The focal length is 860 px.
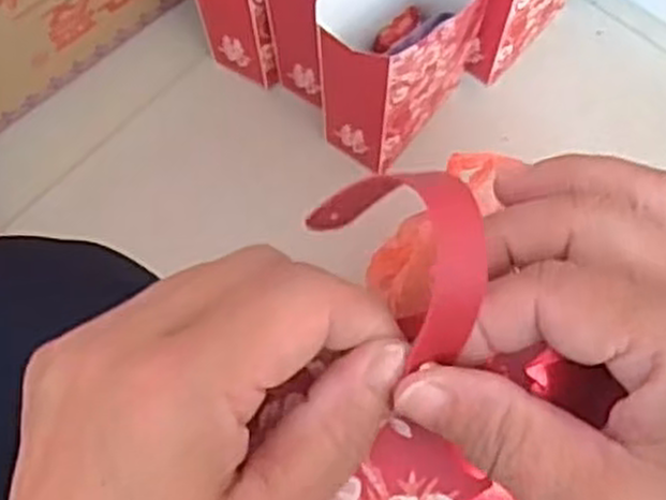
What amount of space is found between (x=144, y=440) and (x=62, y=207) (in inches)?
25.71

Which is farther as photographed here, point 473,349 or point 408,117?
point 408,117

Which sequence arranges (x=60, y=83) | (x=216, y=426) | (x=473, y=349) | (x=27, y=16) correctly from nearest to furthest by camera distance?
(x=216, y=426)
(x=473, y=349)
(x=27, y=16)
(x=60, y=83)

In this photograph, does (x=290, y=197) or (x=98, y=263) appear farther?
(x=290, y=197)

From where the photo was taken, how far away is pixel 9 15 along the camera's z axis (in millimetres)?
724

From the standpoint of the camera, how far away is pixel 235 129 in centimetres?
82.5

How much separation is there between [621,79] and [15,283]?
0.712 m

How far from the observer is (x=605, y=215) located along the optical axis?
0.209 m

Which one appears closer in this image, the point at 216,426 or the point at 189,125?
the point at 216,426

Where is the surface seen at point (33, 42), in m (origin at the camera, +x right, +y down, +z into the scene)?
(-0.267, -0.186, 0.776)

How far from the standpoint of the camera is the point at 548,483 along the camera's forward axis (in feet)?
0.644

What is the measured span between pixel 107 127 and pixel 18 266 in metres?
0.537

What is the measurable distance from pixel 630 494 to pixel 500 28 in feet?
2.196

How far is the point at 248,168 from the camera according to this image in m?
0.810

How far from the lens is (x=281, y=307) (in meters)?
0.196

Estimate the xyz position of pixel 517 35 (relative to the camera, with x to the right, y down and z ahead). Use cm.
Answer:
(17.5, -20.3, 79.7)

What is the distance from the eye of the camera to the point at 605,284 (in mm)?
194

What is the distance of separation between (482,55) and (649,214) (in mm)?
630

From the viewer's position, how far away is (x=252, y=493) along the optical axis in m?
0.199

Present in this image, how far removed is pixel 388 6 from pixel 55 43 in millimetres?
311

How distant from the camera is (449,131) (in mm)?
835

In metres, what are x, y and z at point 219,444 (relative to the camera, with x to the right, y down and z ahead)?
(-0.025, 0.042, 0.189)

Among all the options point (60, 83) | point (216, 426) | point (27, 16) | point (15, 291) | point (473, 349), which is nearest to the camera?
point (216, 426)
